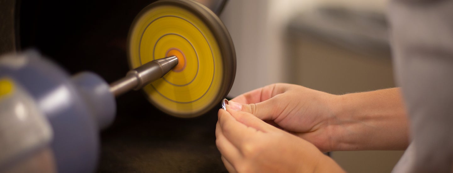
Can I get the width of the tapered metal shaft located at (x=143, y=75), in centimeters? 2.8 centimeters.
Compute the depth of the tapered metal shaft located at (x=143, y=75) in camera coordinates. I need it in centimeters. 57.3 centimeters.
